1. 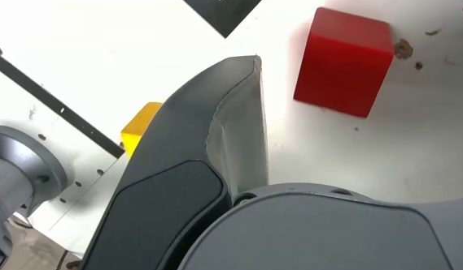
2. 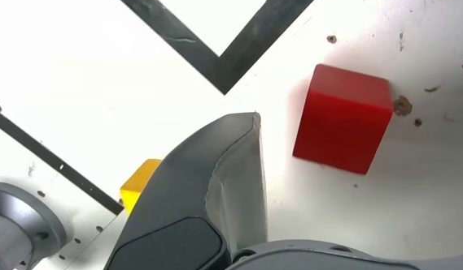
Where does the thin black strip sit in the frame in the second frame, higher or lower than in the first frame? lower
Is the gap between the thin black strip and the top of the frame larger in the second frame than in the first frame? yes
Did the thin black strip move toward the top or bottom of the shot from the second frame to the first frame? top
